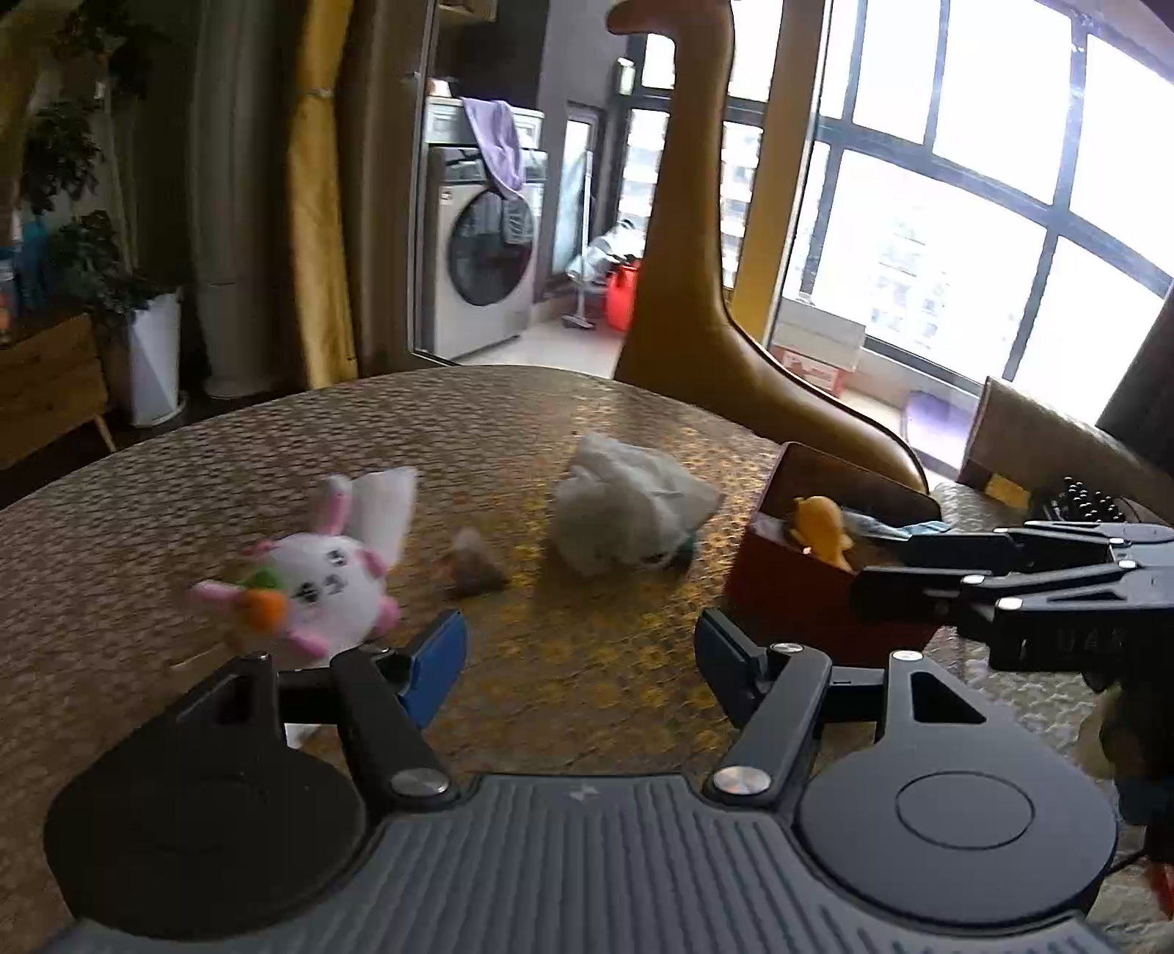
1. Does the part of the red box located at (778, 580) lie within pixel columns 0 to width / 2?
No.
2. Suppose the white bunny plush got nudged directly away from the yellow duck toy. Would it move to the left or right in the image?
Left.
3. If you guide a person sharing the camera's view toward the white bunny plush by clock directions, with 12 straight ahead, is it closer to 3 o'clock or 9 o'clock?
9 o'clock.
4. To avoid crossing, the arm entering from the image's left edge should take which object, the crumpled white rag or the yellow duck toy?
The crumpled white rag.
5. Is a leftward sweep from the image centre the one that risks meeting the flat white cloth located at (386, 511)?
Yes.
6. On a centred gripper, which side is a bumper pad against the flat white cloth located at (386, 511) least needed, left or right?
Right.
